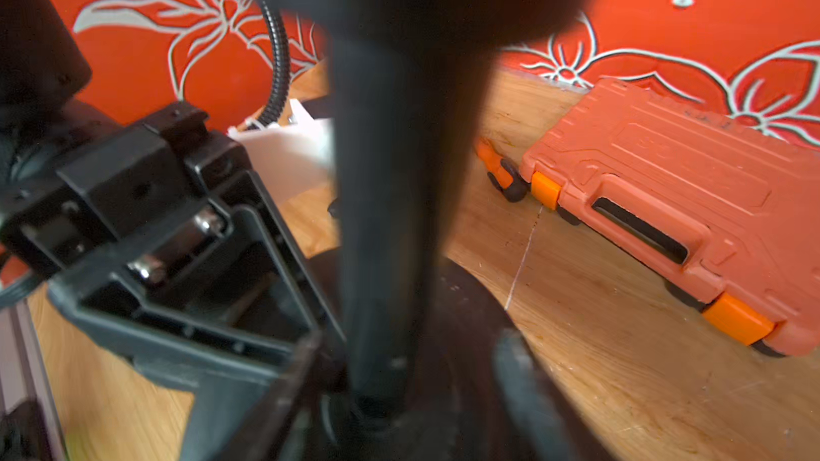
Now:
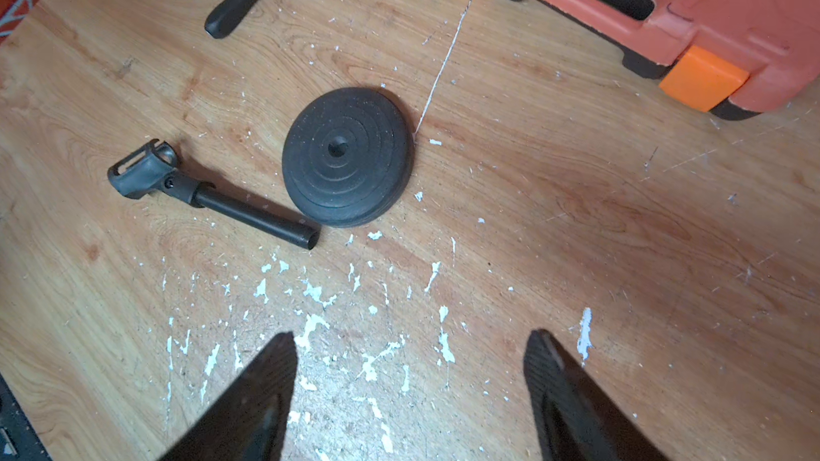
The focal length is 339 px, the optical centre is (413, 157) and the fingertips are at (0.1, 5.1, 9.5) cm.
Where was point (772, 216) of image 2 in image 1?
out of view
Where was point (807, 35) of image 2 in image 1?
[811, 302]
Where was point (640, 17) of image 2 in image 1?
[678, 260]
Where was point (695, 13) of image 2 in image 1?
[722, 270]
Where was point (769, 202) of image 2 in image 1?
out of view
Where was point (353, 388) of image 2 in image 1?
out of view
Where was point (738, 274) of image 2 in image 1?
out of view
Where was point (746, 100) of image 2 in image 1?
[777, 345]
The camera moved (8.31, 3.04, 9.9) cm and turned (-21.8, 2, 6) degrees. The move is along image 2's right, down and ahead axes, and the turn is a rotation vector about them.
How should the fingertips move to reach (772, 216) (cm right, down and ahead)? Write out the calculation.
In image 1: out of view, so can't triangulate
Estimated depth ≈ 21.7 cm
Right of the camera ≈ 23.1 cm
Down from the camera ≈ 3.5 cm
Offset = (right, down, depth) − fingertips = (23.1, 3.5, 21.7) − (0.1, 5.1, 9.5) = (23.0, -1.6, 12.2) cm
Between the fingers? no
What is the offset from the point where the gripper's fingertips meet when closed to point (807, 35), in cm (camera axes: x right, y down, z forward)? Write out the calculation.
In image 1: (811, 302)
Lens distortion: small, but non-square pixels can throw off triangulation
Estimated depth ≈ 18.9 cm
Right of the camera ≈ 22.1 cm
Down from the camera ≈ -6.3 cm
Offset = (right, down, depth) − fingertips = (22.1, -6.3, 18.9) − (0.1, 5.1, 9.5) = (22.0, -11.4, 9.4) cm
Between the fingers? no
